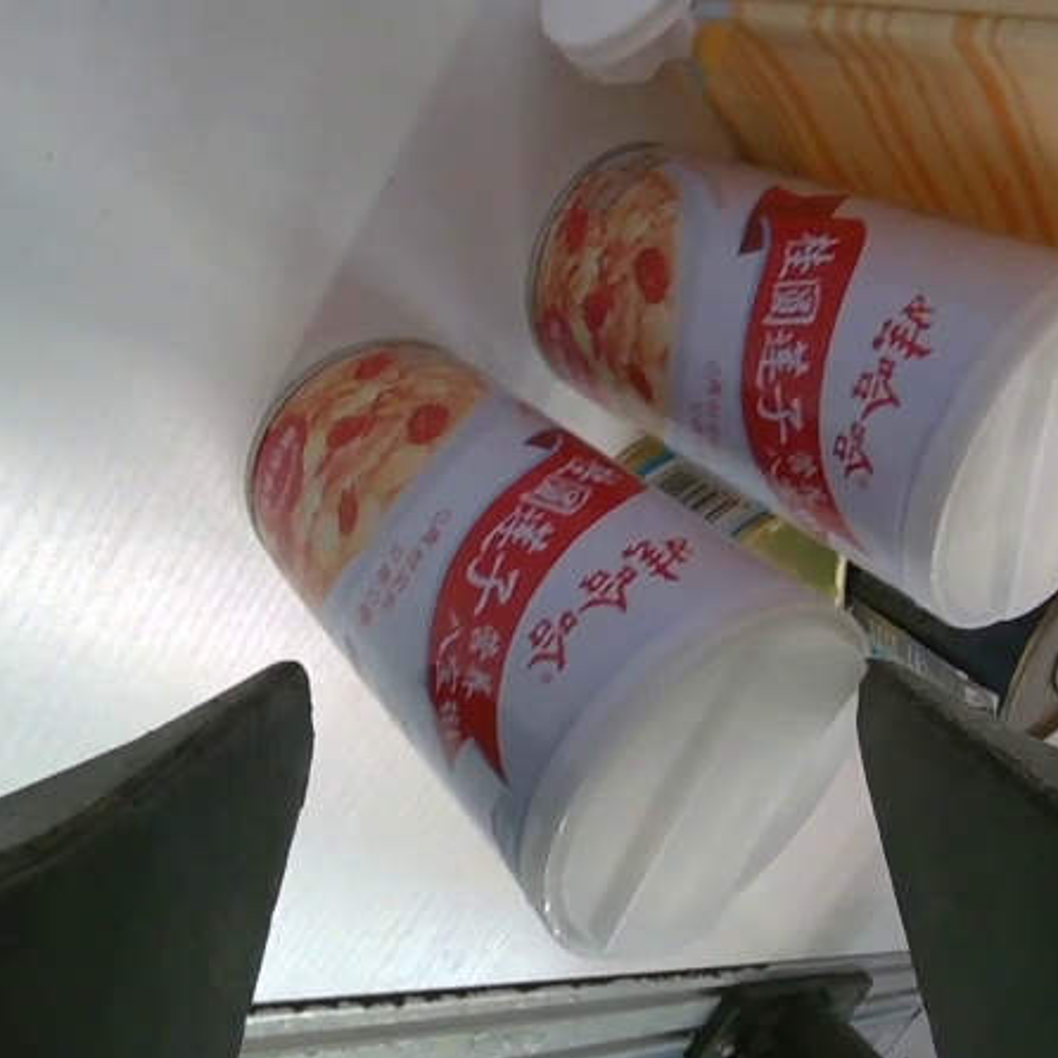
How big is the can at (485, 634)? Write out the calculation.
True size ≈ 13.2 cm
Edges: (247, 477), (791, 837)
Size in pixels = √((791 - 247)² + (837 - 477)²) = 652 px
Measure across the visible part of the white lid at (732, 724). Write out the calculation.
True size ≈ 6.1 cm
Edges: (552, 930), (832, 611)
Size in pixels = √((832 - 552)² + (930 - 611)²) = 424 px
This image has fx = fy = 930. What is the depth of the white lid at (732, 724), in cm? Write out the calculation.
Depth = focal length · true size / size in pixels = 930 · 6.1 / 424 = 13.4 cm
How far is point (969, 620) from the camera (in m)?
0.166
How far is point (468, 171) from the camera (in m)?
0.196
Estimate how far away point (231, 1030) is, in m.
0.115
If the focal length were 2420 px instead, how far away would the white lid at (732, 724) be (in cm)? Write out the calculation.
Depth = focal length · true size / size in pixels = 2420 · 6.1 / 424 = 34.8 cm
